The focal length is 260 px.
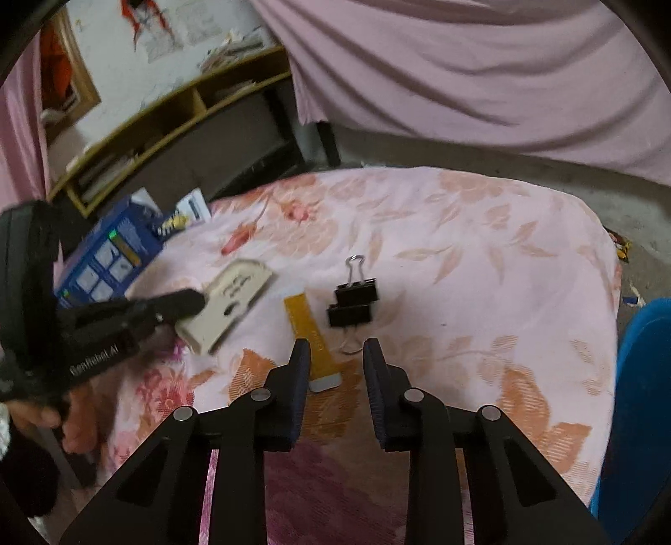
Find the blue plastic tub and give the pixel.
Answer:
(638,403)

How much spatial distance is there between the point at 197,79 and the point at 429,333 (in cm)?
93.8

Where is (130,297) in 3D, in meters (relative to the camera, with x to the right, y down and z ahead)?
(-0.218, 0.019, 0.214)

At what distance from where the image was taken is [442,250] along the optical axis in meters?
0.154

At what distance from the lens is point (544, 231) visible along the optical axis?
0.124m

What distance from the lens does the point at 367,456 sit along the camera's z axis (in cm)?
8.7

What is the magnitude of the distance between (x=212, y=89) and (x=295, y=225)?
91.6cm

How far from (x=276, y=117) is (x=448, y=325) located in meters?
1.458

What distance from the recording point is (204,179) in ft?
3.464

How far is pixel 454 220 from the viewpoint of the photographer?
0.524 ft

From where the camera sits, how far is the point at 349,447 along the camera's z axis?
91 millimetres

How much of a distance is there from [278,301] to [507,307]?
0.448ft

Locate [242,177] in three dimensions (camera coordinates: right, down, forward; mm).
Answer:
(-454, -510, 1169)

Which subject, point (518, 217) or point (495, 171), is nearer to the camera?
point (518, 217)

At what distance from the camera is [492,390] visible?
90 mm

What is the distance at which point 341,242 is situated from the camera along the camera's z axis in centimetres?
18.9

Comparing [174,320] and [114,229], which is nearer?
[174,320]

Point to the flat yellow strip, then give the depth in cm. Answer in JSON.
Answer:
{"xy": [309, 328], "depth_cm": 14.3}

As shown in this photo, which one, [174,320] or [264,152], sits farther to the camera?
[264,152]
